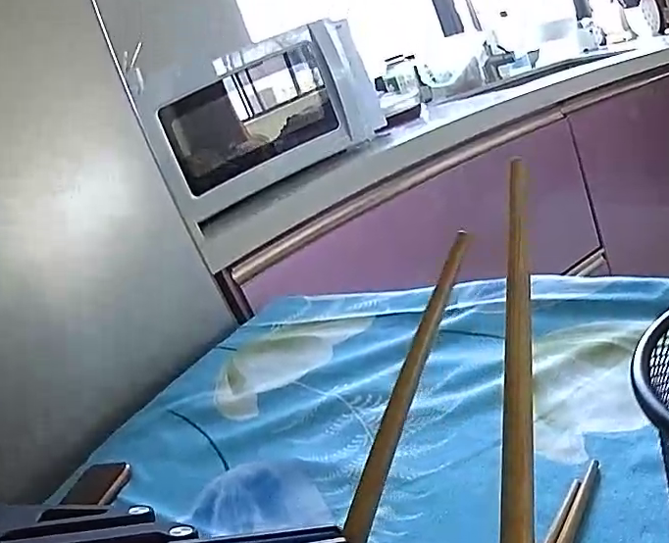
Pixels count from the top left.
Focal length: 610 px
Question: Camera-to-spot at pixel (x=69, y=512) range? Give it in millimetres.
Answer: 178 millimetres.

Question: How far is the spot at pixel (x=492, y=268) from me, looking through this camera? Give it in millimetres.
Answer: 1046 millimetres.

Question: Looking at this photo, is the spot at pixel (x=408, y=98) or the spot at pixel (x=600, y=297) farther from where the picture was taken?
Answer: The spot at pixel (x=408, y=98).

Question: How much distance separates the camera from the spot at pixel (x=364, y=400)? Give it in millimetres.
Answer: 401 millimetres.

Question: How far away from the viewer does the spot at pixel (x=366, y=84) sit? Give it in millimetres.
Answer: 1119 millimetres.

